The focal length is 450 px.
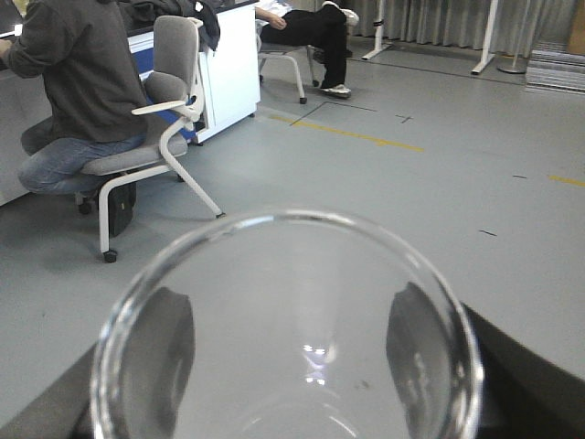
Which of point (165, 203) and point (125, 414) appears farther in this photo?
point (165, 203)

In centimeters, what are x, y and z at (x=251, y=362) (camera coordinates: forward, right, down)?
(11.5, -1.0, 4.0)

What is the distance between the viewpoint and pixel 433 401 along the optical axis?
8.9 cm

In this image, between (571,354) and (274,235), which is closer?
(274,235)

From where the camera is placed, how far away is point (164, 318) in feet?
0.330

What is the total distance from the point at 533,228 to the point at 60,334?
1.977 m

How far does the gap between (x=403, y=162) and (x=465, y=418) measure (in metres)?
2.617

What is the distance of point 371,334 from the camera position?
0.359 feet

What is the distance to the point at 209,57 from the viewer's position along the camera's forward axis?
2.664 m

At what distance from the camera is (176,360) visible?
103mm

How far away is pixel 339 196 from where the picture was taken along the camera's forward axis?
2.303 metres

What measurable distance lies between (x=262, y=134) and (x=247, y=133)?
10.7 cm

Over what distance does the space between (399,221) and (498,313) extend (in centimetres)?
62.1

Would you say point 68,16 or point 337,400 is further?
point 68,16

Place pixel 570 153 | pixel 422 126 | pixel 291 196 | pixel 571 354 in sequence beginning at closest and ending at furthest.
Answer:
pixel 571 354 → pixel 291 196 → pixel 570 153 → pixel 422 126

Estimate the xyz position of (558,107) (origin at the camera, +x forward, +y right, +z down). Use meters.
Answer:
(3.265, 1.919, -0.695)

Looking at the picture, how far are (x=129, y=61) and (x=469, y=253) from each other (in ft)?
5.140

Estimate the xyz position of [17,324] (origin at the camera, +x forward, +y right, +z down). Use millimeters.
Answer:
(1640, -981, 432)

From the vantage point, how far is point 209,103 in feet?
9.115

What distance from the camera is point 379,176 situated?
8.127 feet

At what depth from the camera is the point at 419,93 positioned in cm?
357.1

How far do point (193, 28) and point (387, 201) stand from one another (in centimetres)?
119.8

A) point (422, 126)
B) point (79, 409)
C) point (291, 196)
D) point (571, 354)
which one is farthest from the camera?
point (422, 126)
